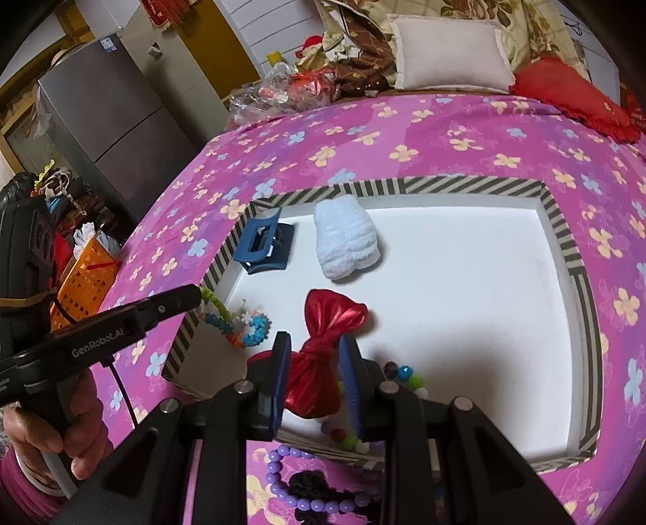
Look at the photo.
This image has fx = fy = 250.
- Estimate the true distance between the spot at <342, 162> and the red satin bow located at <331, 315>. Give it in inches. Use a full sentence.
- The real-world distance between the spot at <342, 162> and the red satin bow located at <331, 315> is approximately 10.3 in.
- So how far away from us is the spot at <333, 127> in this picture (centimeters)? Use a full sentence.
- Measured from the camera, the spot at <333, 127> is 44.5 cm away.
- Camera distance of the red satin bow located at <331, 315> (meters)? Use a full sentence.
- In camera coordinates, the red satin bow located at <331, 315> has a depth of 0.146 m.
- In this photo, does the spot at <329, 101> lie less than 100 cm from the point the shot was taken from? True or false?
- True.
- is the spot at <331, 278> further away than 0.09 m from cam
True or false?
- True.
